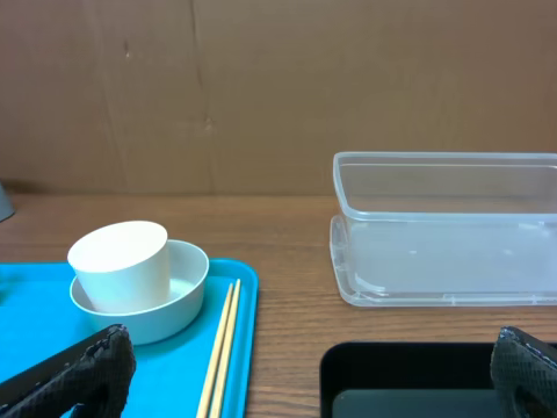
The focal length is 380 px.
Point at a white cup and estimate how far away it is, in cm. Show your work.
Pixel: (117, 257)
Edge pixels: (116, 224), (121, 312)
Size in pixels = sqrt((121 - 116)**2 + (312 - 224)**2) = 88 px
Actual size ~ 7.9 cm
Depth = focal length * actual size / size in pixels = 380 * 7.9 / 88 = 34.1 cm
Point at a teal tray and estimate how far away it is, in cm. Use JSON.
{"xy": [8, 338], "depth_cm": 33.9}
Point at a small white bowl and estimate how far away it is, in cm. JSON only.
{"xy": [153, 324], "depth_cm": 32.0}
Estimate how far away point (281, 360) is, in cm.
32.3
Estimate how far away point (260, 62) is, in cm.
54.8
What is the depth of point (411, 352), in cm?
27.6
